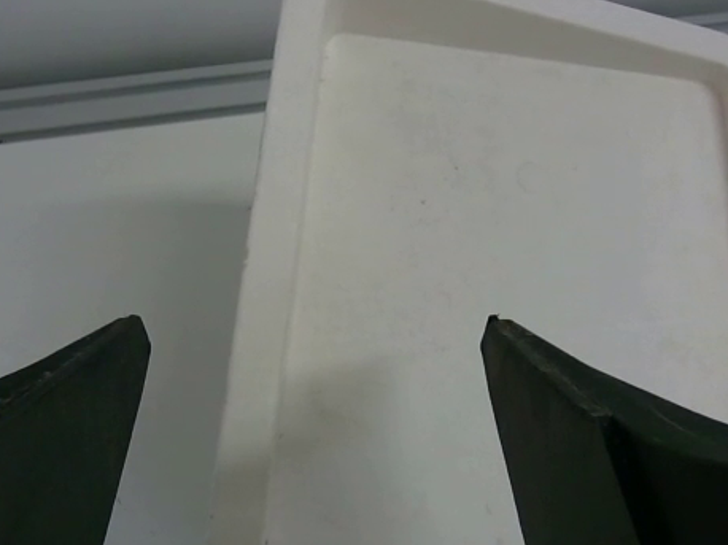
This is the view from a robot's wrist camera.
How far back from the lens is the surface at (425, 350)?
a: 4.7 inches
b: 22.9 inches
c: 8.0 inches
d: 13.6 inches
c
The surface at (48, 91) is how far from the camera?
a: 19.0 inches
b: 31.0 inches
a
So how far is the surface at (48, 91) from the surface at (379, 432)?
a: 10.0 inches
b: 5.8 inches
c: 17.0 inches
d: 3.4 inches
c
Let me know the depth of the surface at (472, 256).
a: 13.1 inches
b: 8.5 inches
b
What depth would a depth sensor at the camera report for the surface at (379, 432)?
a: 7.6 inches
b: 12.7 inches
a
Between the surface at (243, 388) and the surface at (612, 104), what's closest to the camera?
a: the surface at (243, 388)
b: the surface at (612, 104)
a
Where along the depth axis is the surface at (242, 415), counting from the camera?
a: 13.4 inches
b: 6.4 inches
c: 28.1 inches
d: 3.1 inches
b
